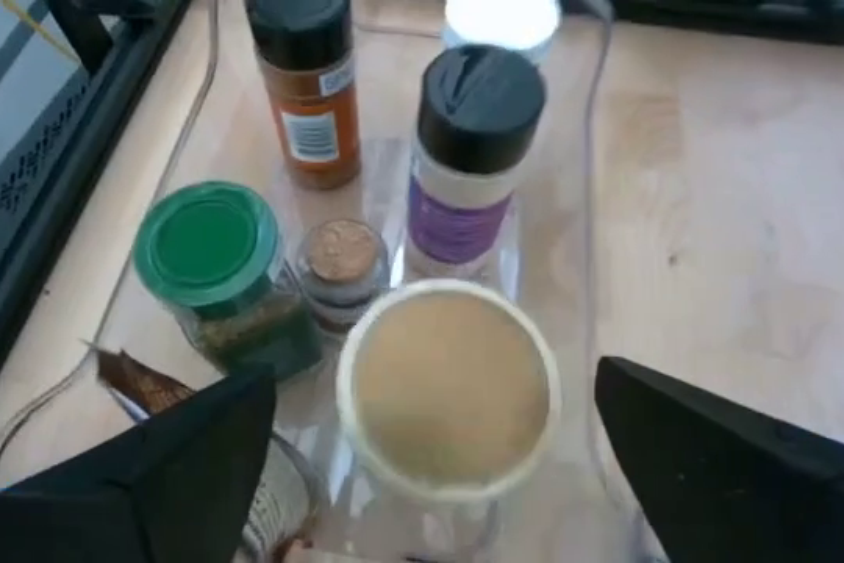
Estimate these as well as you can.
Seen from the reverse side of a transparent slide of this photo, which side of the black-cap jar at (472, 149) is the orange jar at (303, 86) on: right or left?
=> Right
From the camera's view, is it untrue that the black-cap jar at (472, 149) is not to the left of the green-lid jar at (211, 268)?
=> No
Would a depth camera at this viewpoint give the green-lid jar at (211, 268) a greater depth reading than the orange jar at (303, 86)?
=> No
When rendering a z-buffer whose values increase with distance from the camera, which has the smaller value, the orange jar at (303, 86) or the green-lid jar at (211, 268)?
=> The green-lid jar
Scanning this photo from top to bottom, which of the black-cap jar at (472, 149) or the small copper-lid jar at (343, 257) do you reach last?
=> The small copper-lid jar
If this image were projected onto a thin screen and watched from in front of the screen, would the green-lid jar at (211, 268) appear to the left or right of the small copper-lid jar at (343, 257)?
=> Left
